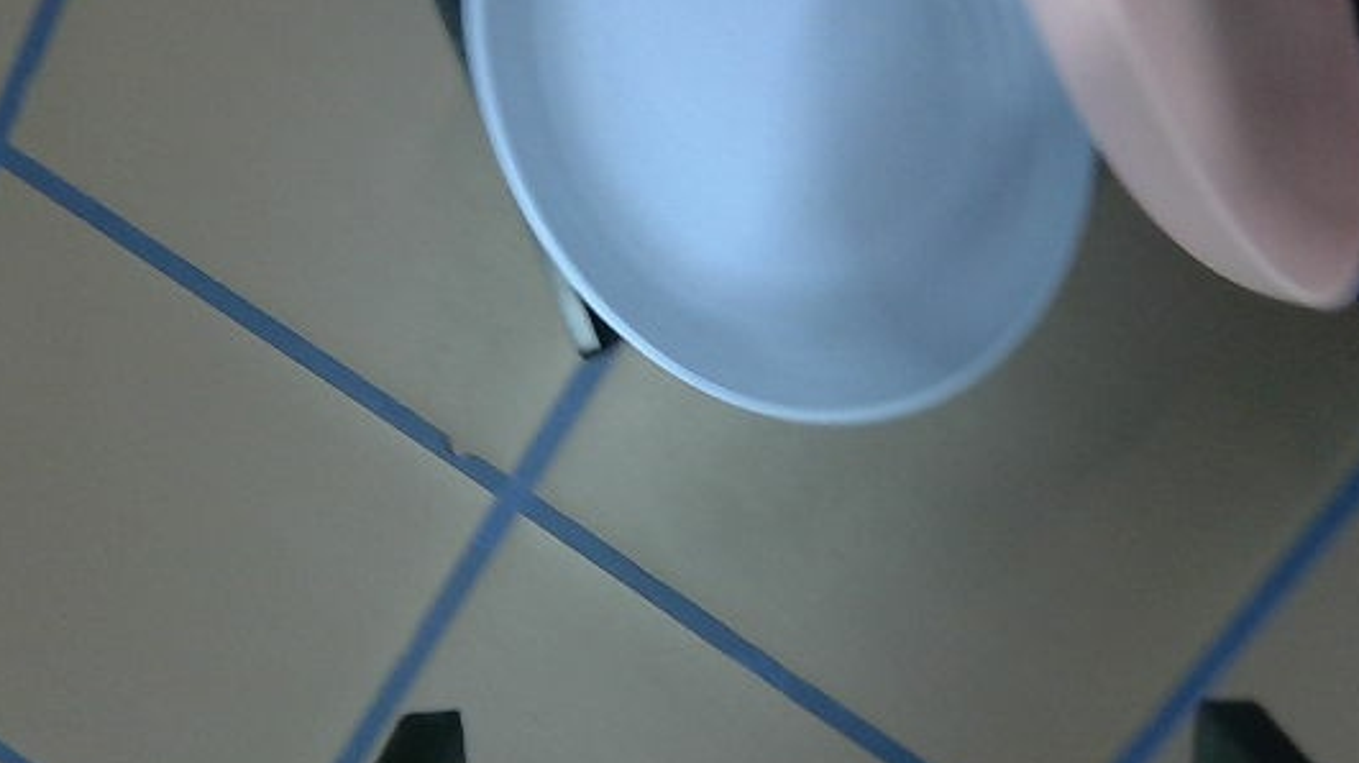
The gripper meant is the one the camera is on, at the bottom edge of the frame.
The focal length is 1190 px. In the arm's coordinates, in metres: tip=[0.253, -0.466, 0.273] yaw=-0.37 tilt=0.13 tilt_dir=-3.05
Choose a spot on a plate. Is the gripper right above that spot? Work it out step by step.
Plate: pixel (792, 147)
Spot straight below the gripper: (855, 377)
Error right in the image ≈ -0.020 m
Error up in the image ≈ 0.069 m
Image right, in the arm's axes = (cos(yaw), sin(yaw)) = (cos(-0.37), sin(-0.37)) = (0.932, -0.362)
Image up, in the arm's axes = (-sin(yaw), cos(yaw)) = (0.362, 0.932)
Move = error right × image right + error up × image up = -0.020 × (0.932, -0.362) + 0.069 × (0.362, 0.932) = (0.006, 0.072) m
Goal = tip + move = (0.253, -0.466) + (0.006, 0.072) = (0.259, -0.394) m
Length of the move = √(0.006² + 0.072²) = 0.072 m
Lined up (within 0.02 m)? 0.072 ≥ 0.02, so no
